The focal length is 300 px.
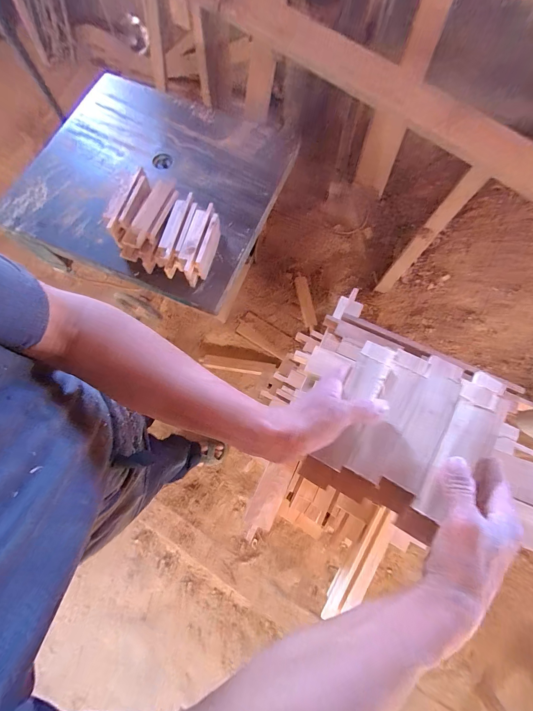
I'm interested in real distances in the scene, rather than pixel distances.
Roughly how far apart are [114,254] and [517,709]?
213.0 centimetres

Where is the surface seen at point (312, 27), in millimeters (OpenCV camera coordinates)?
(154, -1115, 1031)

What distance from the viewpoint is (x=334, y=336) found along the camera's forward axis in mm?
593

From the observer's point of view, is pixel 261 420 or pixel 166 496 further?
pixel 166 496

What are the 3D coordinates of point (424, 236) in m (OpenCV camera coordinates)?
(0.586, -0.438, 1.120)

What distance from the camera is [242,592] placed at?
118.5 centimetres

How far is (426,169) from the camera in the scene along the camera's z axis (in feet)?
5.119

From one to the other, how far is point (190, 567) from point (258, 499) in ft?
3.139

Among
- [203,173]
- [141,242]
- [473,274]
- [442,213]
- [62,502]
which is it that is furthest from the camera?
[473,274]

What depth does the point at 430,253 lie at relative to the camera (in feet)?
4.779

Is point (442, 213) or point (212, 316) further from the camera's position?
point (212, 316)

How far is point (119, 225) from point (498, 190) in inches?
61.36

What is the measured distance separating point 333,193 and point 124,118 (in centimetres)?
121.8

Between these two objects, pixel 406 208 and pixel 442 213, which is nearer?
pixel 442 213

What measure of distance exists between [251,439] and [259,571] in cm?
121.3

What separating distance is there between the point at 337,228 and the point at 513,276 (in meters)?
0.824

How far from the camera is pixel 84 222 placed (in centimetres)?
74.3

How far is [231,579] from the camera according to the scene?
3.937 feet

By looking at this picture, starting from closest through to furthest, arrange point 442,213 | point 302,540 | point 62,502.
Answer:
point 62,502 < point 442,213 < point 302,540

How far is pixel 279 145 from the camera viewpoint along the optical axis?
853 mm

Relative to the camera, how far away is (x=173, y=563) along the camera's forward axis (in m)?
1.225

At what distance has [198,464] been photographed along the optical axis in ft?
4.255

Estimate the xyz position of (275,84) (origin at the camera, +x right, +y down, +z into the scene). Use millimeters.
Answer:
(50, -1579, 1757)
